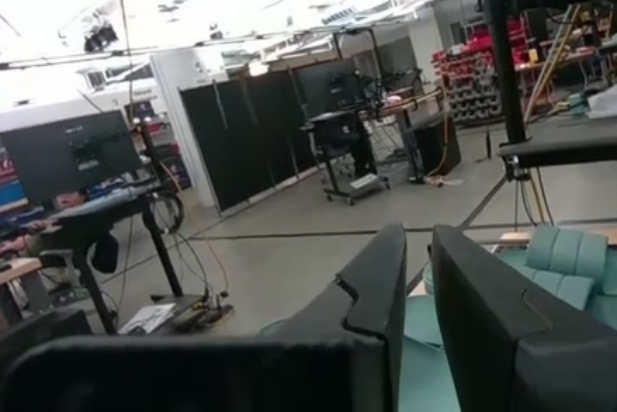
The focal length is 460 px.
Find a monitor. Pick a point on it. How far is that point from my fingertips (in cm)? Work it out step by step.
Where the fingertips would meet: pixel (418, 243), depth ≈ 11.0 cm
Monitor: pixel (73, 152), depth ≈ 272.8 cm
Ahead = object depth − fingertip depth = 272.8 − 11.0 = 261.8 cm
Right of the fingertips ≈ -183.9 cm
Down from the fingertips ≈ -8.5 cm
Distance = √(ahead² + right² + down²) = √(261.8² + (-183.9)² + (-8.5)²) = 320.0 cm
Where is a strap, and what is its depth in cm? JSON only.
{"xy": [579, 259], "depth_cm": 45.4}
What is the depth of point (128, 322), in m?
2.972
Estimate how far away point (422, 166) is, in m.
4.709
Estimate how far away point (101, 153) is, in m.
2.849
